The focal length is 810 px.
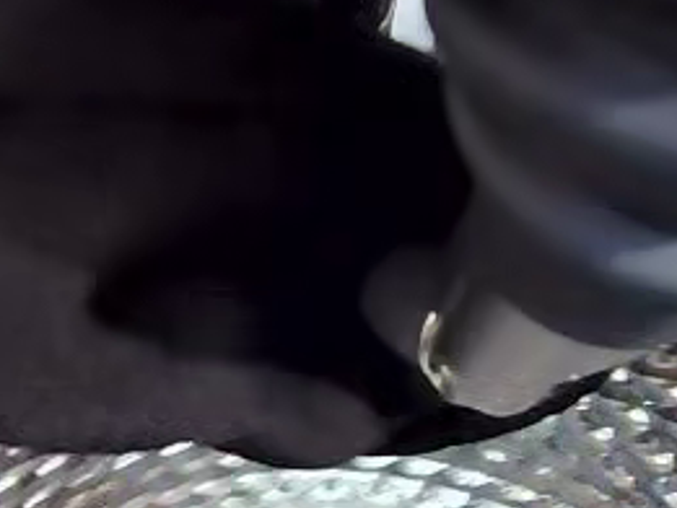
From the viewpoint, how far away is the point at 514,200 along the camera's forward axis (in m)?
0.074

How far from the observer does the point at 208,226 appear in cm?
10.1

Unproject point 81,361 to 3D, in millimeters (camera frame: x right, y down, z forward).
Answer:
(-32, 13, 98)

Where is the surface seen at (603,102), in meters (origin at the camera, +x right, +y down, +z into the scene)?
(0.020, -0.012, 0.065)

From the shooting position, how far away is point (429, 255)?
94 millimetres

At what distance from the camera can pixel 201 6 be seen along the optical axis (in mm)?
101

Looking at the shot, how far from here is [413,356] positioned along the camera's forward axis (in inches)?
3.70

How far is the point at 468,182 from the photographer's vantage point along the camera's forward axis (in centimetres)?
10.1

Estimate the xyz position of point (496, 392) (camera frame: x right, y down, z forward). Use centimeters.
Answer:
(1.8, 1.6, 9.5)

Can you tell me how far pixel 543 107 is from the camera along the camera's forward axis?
0.068 m

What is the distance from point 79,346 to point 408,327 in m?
0.041

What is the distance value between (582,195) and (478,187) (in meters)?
0.011

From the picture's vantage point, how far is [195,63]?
0.100 meters

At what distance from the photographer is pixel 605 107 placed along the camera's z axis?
65 mm
